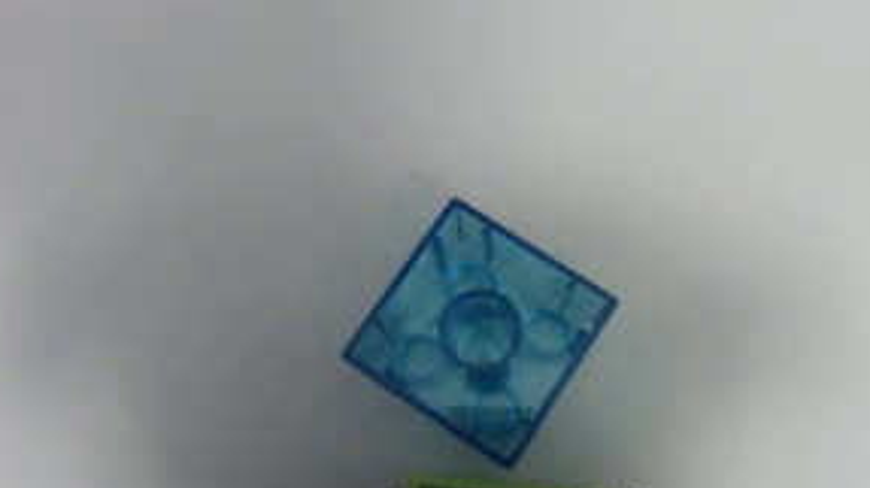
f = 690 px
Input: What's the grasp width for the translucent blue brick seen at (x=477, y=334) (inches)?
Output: 1.2
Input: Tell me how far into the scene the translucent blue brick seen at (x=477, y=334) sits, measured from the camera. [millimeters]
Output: 107
